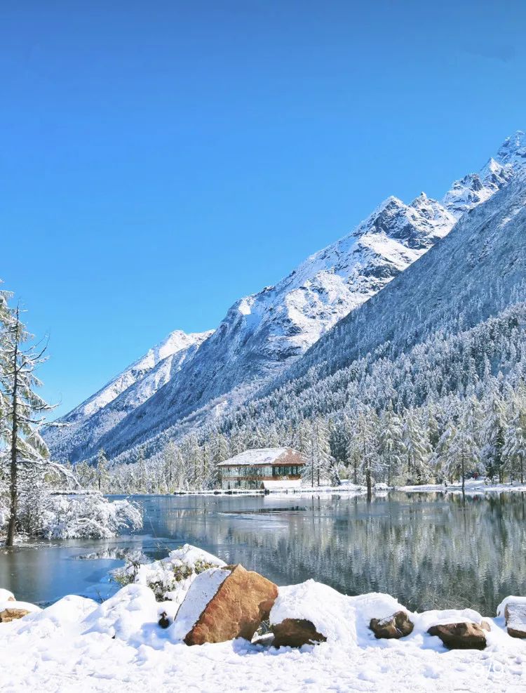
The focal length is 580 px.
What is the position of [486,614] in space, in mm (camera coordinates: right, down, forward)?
(6023, 7224, 15547)

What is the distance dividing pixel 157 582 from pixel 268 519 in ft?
113

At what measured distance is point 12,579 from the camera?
18.9 meters

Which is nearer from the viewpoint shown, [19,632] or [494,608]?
[19,632]

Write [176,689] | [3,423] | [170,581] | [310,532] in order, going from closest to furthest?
[176,689] → [170,581] → [3,423] → [310,532]

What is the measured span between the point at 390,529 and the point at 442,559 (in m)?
11.5

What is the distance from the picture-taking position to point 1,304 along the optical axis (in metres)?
27.0

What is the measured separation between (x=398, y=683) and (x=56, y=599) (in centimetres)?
1186

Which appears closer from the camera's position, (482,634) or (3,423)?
(482,634)

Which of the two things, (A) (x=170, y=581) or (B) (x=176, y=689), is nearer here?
(B) (x=176, y=689)

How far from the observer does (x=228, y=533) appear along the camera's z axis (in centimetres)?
3653

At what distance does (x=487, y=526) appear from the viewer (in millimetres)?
36281

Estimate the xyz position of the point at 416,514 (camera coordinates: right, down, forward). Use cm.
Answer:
(1209, 1323, 4550)

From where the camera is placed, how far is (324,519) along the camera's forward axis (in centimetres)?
4422

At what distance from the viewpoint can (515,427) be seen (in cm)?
7581

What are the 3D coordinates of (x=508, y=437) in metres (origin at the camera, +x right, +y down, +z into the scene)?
(32.59, 12.09, 76.44)

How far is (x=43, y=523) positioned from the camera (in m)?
30.1

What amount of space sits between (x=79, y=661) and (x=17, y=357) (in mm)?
19726

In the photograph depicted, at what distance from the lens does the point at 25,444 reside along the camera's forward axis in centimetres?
2595

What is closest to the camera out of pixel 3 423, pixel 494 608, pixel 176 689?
pixel 176 689

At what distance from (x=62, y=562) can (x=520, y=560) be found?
737 inches

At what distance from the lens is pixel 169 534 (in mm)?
36375

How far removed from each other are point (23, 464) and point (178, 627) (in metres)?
19.0
